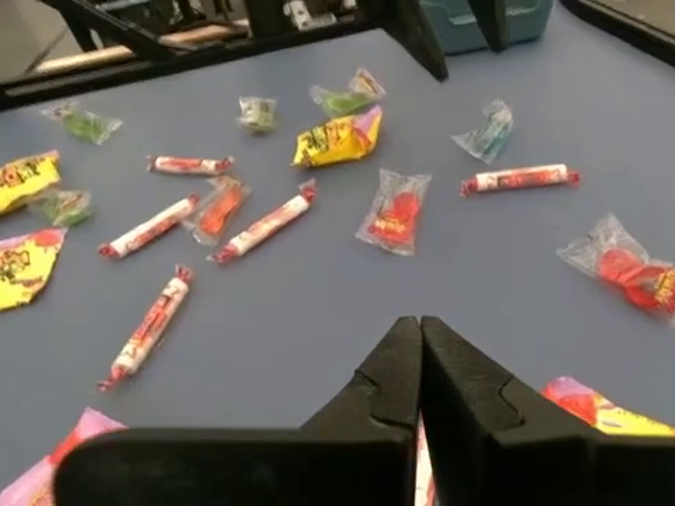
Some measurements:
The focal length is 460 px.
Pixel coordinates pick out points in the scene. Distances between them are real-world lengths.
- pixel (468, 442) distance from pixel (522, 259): 220mm.
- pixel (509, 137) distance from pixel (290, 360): 251mm.
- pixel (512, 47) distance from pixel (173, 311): 438mm.
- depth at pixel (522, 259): 265mm.
